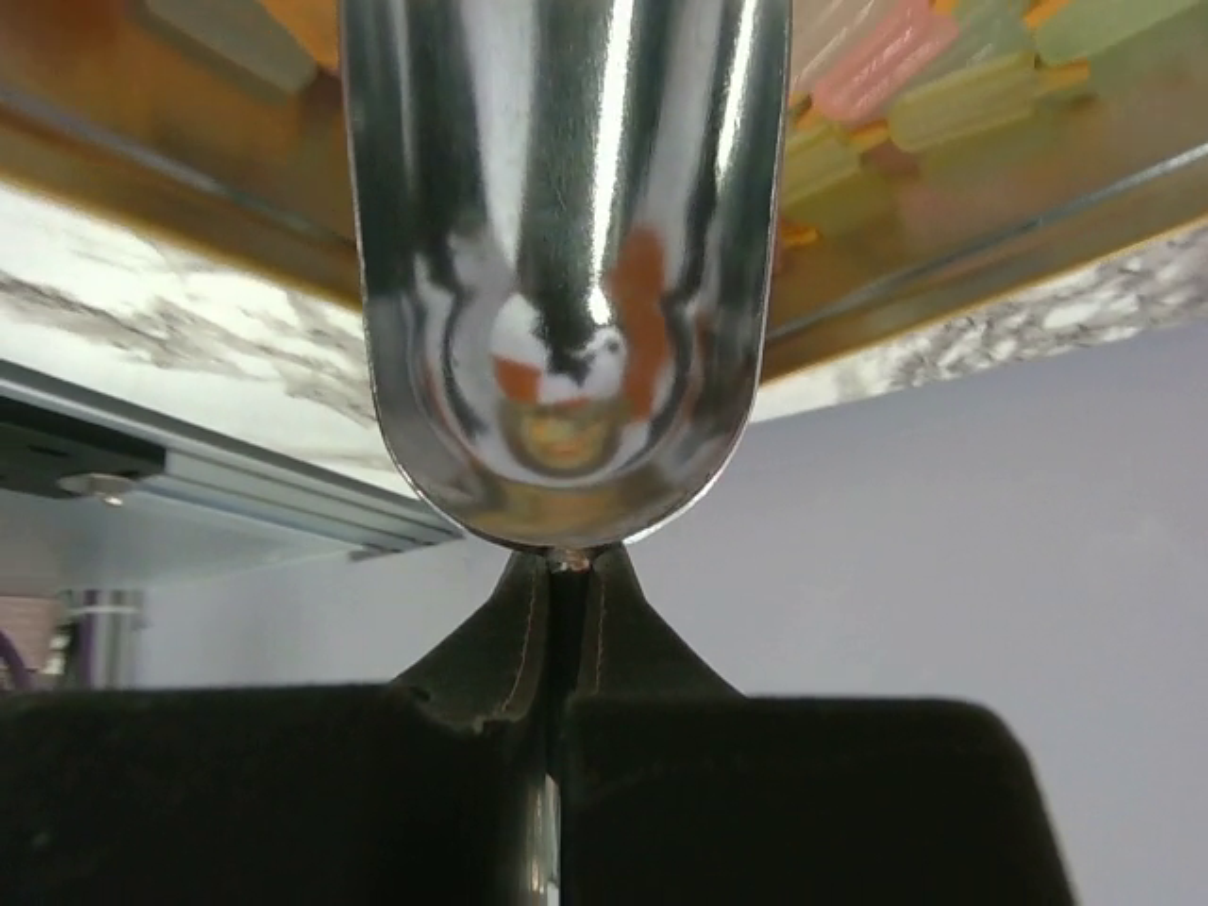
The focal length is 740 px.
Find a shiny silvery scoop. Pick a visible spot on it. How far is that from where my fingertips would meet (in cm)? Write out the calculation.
Where the fingertips would meet: at (578, 555), depth ≈ 14.9 cm
Shiny silvery scoop: at (569, 159), depth ≈ 9.2 cm
Forward = object depth - fingertip depth = 9.2 - 14.9 = -5.7 cm
Right of the fingertips ≈ 0.1 cm
Down from the fingertips ≈ -5.6 cm
Distance = √(forward² + right² + down²) = √((-5.7)² + 0.1² + (-5.6)²) = 8.0 cm
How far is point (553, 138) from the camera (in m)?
0.090
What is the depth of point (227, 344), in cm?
24.1
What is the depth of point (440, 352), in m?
0.102
